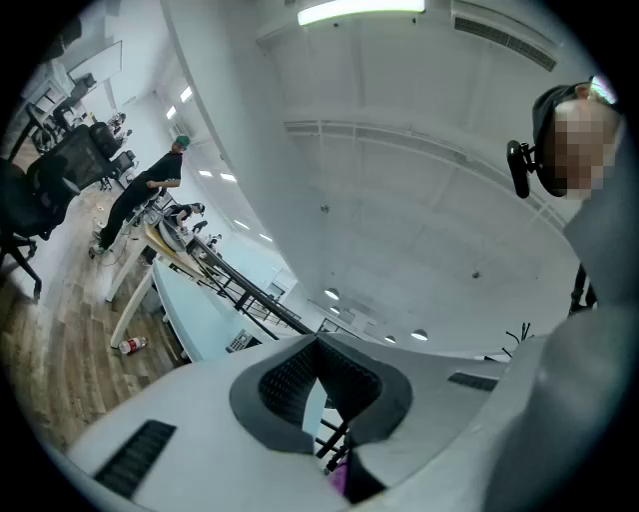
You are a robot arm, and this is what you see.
Q1. what is distance between the spot at (393, 324) and the spot at (268, 302)
In m, please.
A1. 6.35

Q2. the depth at the spot at (393, 324)? In m, please.
A2. 5.84

Q3. need distance the spot at (372, 306) to the spot at (389, 136)
In m, please.
A3. 5.84

